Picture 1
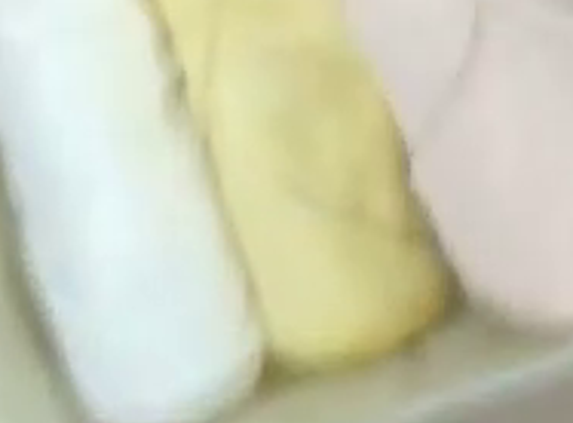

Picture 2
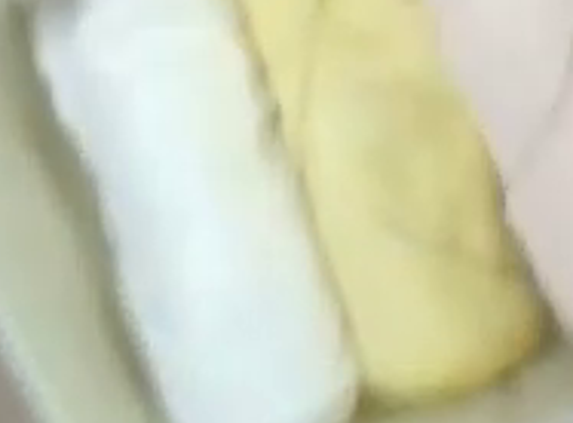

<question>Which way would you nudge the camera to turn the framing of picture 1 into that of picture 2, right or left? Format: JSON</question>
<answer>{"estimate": "left"}</answer>
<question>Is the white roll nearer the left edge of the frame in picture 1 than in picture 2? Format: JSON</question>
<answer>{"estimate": "yes"}</answer>
